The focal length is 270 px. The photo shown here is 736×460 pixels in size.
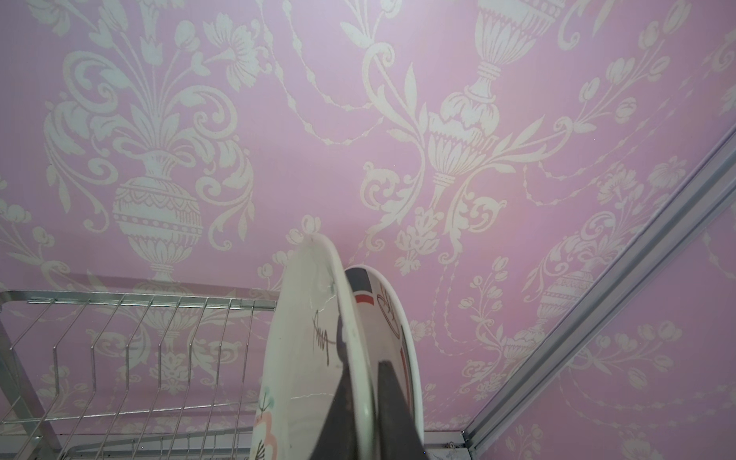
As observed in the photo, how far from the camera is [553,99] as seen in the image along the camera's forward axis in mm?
266

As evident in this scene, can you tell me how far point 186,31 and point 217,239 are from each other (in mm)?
180

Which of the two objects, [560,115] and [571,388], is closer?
[560,115]

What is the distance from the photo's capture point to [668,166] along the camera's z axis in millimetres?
323

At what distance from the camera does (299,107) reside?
0.240m

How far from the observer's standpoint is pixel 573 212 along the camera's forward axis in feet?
1.119

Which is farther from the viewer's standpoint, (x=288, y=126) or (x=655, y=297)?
(x=655, y=297)

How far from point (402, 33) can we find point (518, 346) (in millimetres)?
496

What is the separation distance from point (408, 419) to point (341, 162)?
0.232m

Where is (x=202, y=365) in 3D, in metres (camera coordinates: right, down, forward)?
(-0.241, 0.184, 0.388)

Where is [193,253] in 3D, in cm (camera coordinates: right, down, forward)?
(-19.6, 2.5, 29.8)

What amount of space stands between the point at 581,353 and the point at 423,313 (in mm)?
290

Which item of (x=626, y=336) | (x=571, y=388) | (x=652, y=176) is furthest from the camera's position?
(x=571, y=388)

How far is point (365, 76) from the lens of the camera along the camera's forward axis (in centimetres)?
23.4

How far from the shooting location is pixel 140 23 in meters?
0.197

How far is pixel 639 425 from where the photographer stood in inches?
14.55

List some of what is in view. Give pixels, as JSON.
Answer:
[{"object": "red-and-dark plate", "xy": [389, 306]}]

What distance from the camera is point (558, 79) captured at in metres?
0.256
